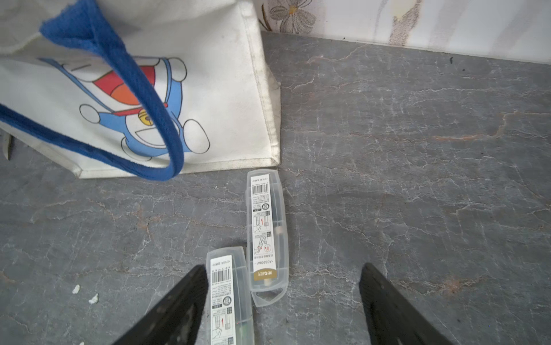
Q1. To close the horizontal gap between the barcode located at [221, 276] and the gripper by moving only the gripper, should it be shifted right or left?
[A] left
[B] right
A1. [A]

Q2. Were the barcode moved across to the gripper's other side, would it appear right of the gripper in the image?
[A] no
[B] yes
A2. [B]

